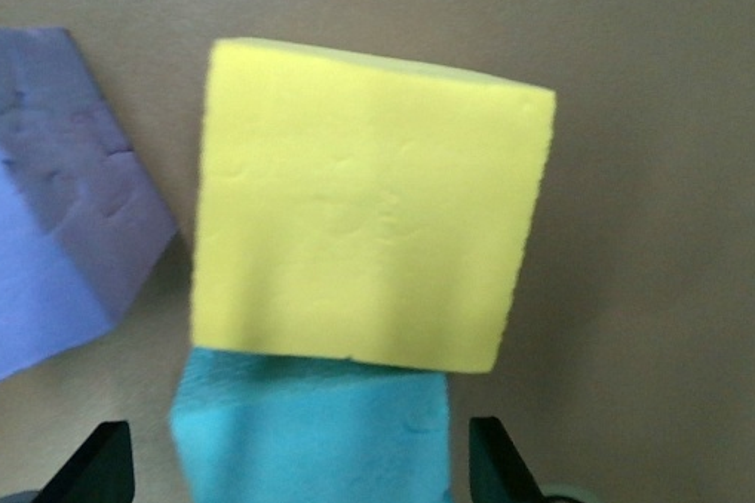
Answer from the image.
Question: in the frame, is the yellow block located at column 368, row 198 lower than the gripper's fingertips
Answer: no

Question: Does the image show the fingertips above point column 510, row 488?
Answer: yes

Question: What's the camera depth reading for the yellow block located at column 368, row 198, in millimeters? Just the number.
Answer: 106

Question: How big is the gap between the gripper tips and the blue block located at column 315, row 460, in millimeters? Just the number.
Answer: 44

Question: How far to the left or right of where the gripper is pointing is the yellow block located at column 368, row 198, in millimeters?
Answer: 16 to the right

